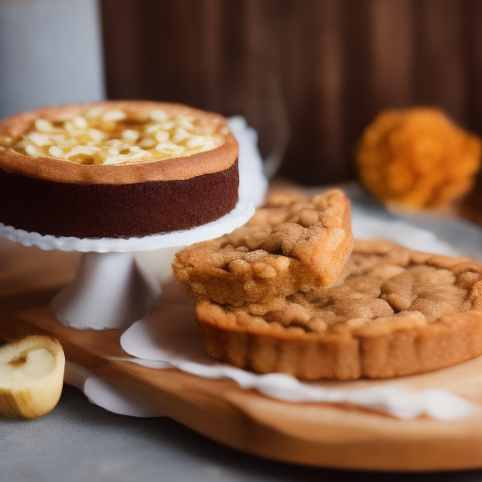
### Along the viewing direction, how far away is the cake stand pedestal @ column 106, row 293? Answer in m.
0.668 m

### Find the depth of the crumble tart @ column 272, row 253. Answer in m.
0.624 m

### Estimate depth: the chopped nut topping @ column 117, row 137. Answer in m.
0.671 m

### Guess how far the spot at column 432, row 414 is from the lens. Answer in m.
0.552 m

